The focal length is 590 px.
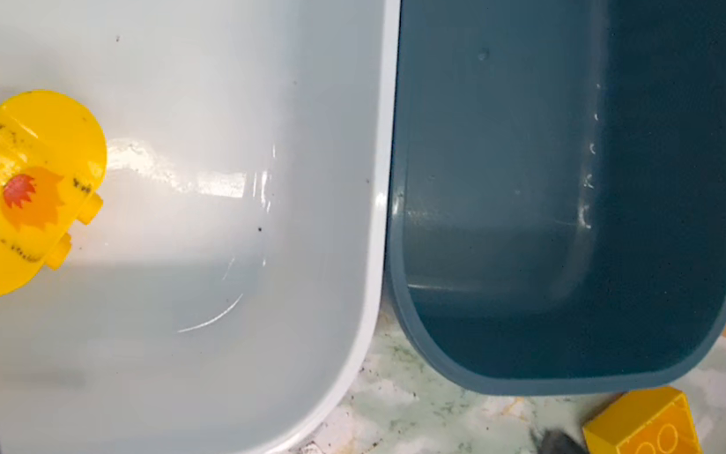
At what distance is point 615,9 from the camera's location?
307mm

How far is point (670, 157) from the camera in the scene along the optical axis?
0.29 m

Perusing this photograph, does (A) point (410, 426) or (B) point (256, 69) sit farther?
(A) point (410, 426)

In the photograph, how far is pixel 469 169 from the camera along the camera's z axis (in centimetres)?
28.4

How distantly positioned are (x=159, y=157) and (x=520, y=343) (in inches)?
6.25

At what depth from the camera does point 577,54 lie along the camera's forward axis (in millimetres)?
306

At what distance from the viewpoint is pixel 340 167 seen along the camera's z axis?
20.6 cm

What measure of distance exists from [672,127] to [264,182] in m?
0.18

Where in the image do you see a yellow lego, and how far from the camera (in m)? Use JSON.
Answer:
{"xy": [13, 190], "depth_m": 0.166}

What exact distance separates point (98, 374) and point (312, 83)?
0.413 ft

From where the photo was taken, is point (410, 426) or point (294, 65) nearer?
point (294, 65)

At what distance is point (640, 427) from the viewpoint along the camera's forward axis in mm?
320

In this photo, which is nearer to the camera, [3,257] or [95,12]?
[3,257]

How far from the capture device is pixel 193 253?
22.6cm

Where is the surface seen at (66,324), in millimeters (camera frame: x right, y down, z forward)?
(-107, 33, 206)

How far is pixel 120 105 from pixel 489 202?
0.17m

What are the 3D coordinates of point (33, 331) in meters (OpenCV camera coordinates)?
(-0.116, 0.034, 0.201)

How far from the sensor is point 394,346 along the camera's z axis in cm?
27.9
